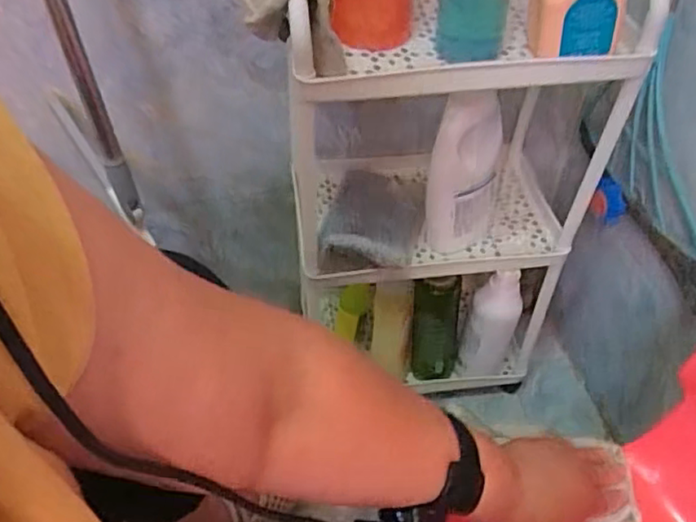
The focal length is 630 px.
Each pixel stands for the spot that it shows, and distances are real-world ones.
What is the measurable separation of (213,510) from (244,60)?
19.47 inches

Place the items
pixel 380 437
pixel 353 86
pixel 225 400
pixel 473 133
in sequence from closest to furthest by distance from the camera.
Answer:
pixel 225 400
pixel 380 437
pixel 353 86
pixel 473 133

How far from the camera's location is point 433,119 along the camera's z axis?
29.01 inches

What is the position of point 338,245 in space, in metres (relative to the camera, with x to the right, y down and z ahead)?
(-0.010, -0.017, 0.673)

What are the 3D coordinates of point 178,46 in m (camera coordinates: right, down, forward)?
(-0.185, -0.234, 0.691)

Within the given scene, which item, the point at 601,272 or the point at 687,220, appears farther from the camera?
the point at 601,272

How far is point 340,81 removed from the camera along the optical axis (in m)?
0.505

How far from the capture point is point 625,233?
2.514 feet

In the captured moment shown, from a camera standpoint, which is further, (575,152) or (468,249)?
(575,152)

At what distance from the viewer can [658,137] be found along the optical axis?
67.4cm

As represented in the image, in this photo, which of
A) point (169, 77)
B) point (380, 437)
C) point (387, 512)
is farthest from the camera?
point (169, 77)

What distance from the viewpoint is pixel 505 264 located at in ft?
2.378

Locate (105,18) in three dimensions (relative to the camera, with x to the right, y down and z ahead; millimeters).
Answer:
(-258, -258, 672)

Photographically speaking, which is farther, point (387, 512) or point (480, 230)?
point (480, 230)

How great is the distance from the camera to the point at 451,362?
89.1 centimetres

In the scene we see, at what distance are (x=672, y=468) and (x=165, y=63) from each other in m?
0.647

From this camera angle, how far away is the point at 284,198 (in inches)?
33.19

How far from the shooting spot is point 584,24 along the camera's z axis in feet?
1.699

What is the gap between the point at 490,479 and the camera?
430 mm

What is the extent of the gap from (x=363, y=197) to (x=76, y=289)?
0.623 meters

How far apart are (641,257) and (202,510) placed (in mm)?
586

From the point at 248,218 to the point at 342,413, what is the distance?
1.875 ft

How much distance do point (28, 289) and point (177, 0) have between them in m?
0.547
